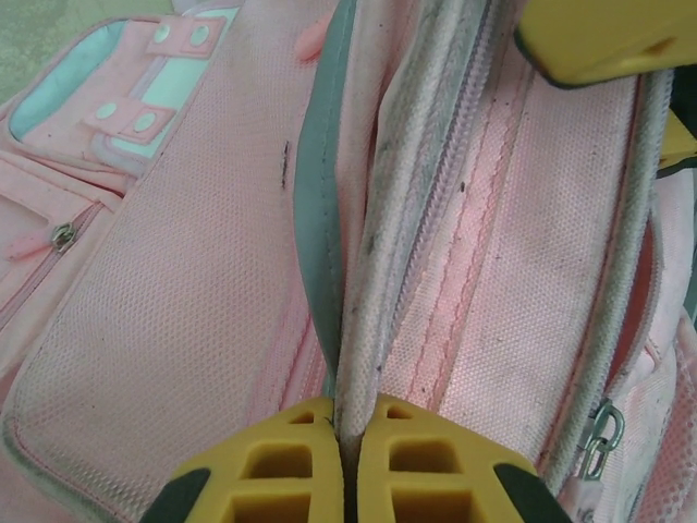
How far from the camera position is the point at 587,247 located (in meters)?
0.09

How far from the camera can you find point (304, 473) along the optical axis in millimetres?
71

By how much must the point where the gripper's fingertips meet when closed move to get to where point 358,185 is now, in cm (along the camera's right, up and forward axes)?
(0.3, 5.1, 0.3)

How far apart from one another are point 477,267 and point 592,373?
0.04 metres

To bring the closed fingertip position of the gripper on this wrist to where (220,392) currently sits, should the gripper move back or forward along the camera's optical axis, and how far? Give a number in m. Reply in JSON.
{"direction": "forward", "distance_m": 0.038}

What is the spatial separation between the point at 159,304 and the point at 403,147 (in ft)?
0.37

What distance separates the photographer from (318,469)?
0.208 ft

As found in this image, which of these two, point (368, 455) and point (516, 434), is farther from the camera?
point (516, 434)

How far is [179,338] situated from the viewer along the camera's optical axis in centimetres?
14.2

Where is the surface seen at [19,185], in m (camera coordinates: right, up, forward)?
(-0.175, 0.039, 0.226)

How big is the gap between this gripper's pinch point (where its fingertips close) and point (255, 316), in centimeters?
5.7

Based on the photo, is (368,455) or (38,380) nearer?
(368,455)

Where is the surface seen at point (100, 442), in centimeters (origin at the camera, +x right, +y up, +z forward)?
(-7.8, -5.9, 13.4)

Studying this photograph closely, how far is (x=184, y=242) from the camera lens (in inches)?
6.32

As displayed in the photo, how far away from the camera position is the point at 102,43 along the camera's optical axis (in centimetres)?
27.3

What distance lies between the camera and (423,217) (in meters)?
0.08

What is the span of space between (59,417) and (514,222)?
0.15 metres

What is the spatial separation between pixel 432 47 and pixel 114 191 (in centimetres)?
19.7

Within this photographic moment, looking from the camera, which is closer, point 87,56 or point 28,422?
point 28,422

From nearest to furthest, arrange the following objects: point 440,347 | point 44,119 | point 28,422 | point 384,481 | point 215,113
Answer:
point 384,481 → point 440,347 → point 28,422 → point 215,113 → point 44,119

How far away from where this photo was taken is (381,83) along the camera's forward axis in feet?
0.33

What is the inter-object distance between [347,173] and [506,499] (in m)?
0.07

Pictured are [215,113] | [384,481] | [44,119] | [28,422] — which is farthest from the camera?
[44,119]

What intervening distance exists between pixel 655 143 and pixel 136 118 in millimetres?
241

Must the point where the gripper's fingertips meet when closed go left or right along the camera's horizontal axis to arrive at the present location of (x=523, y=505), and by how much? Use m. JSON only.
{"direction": "right", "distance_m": 0.022}

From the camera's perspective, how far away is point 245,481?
6.0 cm

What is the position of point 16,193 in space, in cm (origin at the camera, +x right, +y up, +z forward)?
(-17.4, 3.5, 22.3)
